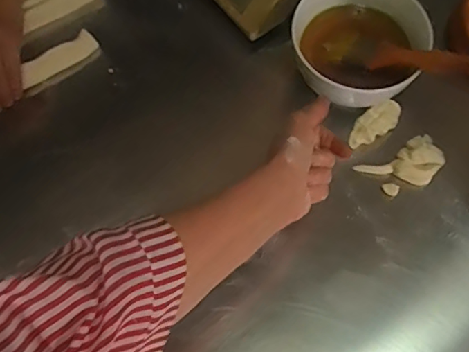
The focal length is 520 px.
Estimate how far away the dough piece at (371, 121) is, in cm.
58.0
